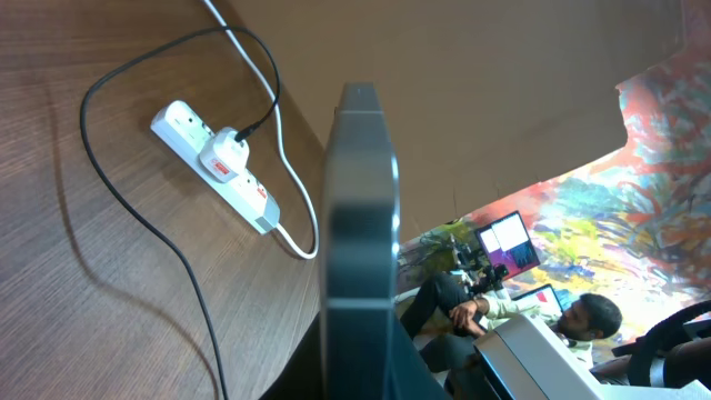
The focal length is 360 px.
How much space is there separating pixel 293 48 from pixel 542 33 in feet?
1.744

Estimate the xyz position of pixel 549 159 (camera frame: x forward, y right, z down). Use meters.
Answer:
(0.872, 0.469, -0.102)

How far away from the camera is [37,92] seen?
30.7 centimetres

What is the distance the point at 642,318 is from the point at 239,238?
11.076 ft

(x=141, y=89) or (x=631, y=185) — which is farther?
(x=631, y=185)

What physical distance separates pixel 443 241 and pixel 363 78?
2.000 metres

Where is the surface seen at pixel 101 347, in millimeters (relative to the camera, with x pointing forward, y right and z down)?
(270, -193, 111)

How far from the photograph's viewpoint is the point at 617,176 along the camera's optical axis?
239.0 centimetres

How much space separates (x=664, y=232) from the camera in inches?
97.71

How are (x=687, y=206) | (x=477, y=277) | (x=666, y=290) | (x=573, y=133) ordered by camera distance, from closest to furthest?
1. (x=573, y=133)
2. (x=477, y=277)
3. (x=687, y=206)
4. (x=666, y=290)

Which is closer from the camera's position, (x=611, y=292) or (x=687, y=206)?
(x=687, y=206)

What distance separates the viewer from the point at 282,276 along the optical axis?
0.520 meters

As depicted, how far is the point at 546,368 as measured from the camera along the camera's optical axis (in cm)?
12.2

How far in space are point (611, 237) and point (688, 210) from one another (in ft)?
1.584

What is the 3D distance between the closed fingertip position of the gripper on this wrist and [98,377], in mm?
267

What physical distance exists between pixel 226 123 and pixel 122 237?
276 millimetres

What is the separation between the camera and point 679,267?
2553 mm

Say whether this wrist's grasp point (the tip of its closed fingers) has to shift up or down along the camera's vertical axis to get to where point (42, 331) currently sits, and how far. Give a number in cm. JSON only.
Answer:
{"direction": "down", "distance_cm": 5.5}

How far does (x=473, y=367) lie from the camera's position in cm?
18.3

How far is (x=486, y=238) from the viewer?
2.605 metres

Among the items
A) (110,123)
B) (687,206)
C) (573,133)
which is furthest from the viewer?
(687,206)

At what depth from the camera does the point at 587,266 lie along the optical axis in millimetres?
2647

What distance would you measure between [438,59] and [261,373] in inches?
27.22

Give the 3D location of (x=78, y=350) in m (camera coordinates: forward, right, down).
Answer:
(0.256, -0.200, 0.108)

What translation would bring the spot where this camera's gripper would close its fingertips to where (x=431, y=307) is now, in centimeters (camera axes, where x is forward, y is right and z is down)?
(179.4, 39.6, 52.3)

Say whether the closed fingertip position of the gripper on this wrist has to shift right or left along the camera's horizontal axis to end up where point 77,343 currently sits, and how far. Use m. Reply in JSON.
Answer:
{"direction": "left", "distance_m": 0.201}
